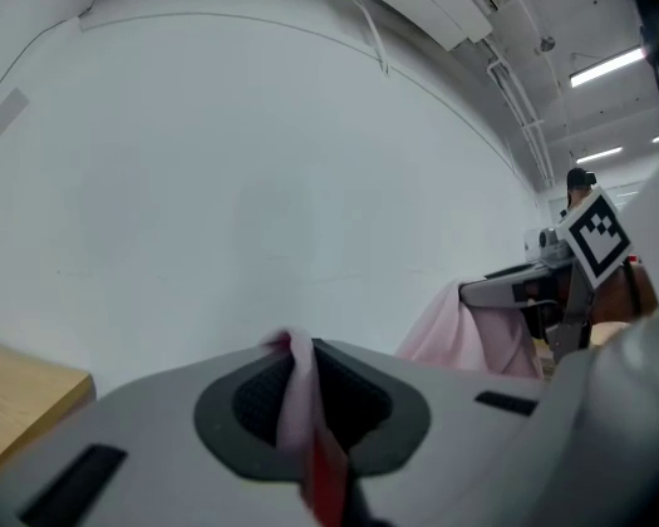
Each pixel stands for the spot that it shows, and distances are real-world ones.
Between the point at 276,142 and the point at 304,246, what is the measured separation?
33.4cm

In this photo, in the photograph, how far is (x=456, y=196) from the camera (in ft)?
3.141

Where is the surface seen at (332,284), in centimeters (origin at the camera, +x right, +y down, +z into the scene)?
(0.8, 6.3, 57.3)

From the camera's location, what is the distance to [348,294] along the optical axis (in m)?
0.600

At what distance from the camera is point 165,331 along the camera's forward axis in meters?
0.354

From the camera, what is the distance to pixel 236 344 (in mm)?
439

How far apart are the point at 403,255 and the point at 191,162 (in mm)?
772

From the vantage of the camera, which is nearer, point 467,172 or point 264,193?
point 264,193

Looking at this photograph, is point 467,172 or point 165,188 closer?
point 165,188

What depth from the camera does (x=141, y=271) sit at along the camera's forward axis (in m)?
0.327

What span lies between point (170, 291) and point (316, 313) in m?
0.399

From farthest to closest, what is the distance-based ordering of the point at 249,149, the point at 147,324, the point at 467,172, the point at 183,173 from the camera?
the point at 467,172
the point at 249,149
the point at 183,173
the point at 147,324

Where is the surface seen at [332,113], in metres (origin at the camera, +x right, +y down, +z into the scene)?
(0.025, -0.557, 0.586)

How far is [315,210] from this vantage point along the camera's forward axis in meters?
0.551

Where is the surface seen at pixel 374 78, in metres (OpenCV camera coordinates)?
(0.265, -0.928, 0.709)

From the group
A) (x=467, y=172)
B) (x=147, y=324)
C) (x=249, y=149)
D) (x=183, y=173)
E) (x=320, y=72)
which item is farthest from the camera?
(x=467, y=172)

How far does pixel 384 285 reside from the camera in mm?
673

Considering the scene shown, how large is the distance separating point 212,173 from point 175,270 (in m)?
0.272

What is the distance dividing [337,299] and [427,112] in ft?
3.999

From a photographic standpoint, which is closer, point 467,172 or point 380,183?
point 380,183

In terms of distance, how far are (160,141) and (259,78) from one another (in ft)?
1.339

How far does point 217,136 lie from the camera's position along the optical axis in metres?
0.408

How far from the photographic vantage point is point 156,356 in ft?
1.108
